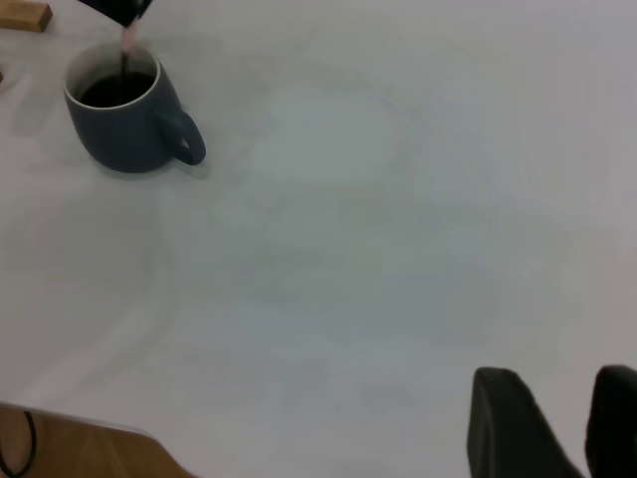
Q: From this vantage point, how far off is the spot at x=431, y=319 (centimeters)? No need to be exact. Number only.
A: 51
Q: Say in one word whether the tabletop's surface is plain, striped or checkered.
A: Plain
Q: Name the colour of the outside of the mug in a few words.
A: Dark blue-grey
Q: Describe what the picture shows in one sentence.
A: A mug of dark liquid with something dipped into it stands near the corner of a mostly empty pale table, with dark gripper fingers at the lower right.
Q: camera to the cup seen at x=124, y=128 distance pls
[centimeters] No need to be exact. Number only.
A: 53
